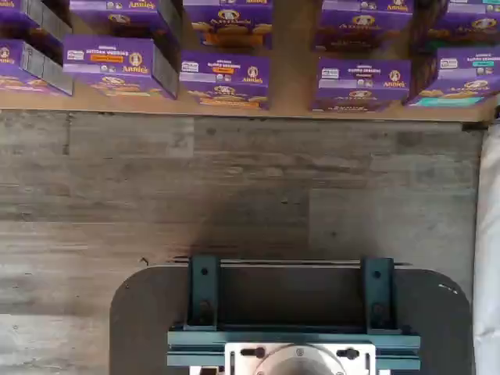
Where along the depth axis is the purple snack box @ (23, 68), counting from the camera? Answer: ~30.0 in.
